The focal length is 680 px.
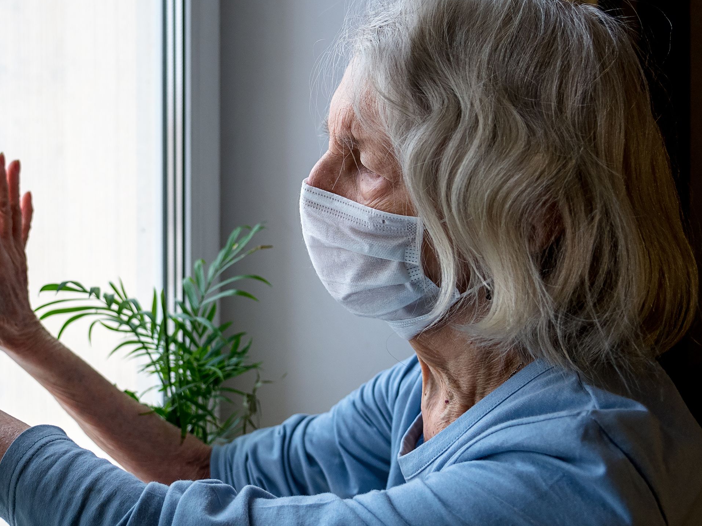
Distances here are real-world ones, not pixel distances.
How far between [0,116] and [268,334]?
2.18 feet

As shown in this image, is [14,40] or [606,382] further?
[14,40]

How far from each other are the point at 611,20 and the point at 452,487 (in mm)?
617

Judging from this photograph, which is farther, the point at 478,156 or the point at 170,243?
the point at 170,243

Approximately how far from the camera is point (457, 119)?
77 cm

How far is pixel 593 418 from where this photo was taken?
0.68 metres

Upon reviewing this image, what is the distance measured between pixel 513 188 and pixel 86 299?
62 centimetres

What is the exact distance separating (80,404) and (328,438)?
0.38 m

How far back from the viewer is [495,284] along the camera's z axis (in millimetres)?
765

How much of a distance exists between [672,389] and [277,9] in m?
1.00

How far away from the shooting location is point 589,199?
2.53 ft

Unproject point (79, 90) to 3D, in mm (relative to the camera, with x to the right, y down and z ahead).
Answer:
(-471, -301, 1149)

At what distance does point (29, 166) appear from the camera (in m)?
1.06

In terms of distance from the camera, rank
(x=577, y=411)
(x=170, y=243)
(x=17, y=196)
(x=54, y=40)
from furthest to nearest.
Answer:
(x=170, y=243)
(x=54, y=40)
(x=17, y=196)
(x=577, y=411)

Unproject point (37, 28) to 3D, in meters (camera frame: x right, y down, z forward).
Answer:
(-0.50, -0.37, 1.05)

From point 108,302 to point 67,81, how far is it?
41 cm

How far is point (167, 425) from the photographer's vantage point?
1.04 meters

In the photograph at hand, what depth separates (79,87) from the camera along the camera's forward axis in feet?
3.77

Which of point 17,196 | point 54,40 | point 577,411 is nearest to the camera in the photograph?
point 577,411

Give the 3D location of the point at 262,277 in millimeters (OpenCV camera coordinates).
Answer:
(-187, 30, 1425)

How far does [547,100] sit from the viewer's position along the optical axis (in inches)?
30.0

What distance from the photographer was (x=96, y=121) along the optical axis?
1193 mm

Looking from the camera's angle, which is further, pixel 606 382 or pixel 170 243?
pixel 170 243
